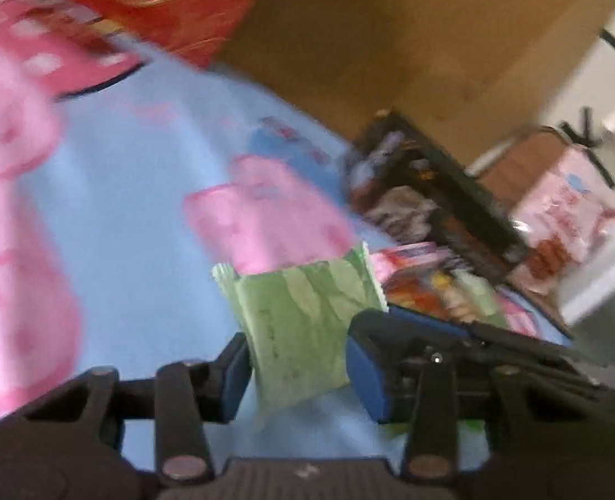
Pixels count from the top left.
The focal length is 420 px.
> What is the depth value of the point at 380,71 (cm)? Tell me briefly.
Looks like 49.3 centimetres.
> Could you estimate how far the point at 77,398 is from the camera (cm)? Tell me briefly.
Roughly 8.0 centimetres from the viewpoint.
> What's the 3D distance the point at 583,221 to the point at 482,190 (cm)? Tell me briefly.
Best guess: 23.4 centimetres.
> Give me the direct distance from the point at 77,398 to the point at 380,71. (in cm) Tell me briefly.
51.1 centimetres
> What depth does the camera see the point at 551,149 at (cm)? Tell me briefly.
Depth: 56.4 centimetres.
> Determine whether the point at 314,9 or the point at 176,210 is closer to the camera. Answer in a sentence.
The point at 176,210 is nearer.
> Looking at this photo, is the point at 583,221 farther from the camera than the point at 482,190?
yes
